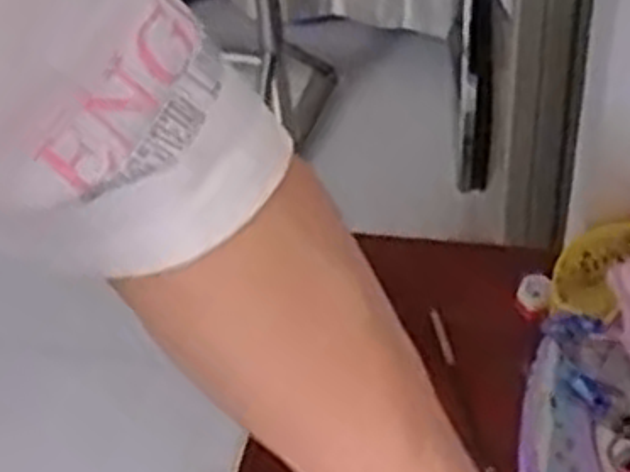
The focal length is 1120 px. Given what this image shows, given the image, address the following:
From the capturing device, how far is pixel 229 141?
31.7cm

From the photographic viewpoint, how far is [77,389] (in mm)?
1378

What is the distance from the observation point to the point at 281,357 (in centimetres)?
34.1

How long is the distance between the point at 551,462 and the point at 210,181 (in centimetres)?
26.6

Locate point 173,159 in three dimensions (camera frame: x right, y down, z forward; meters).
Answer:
(-0.038, -0.020, 0.310)

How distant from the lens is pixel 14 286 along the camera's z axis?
140.0cm

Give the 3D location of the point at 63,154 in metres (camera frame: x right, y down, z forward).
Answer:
(-0.065, -0.021, 0.304)

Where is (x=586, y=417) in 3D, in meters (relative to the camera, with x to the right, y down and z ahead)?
(0.130, 0.087, 0.522)

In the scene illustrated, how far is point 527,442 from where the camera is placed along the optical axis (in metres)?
0.52

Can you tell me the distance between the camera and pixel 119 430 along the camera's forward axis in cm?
136.9

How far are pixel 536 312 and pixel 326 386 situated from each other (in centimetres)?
30.8

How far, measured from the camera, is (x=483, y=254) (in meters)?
0.65

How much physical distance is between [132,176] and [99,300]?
1128 millimetres

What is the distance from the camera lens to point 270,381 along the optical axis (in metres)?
0.35

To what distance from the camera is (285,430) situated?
367mm
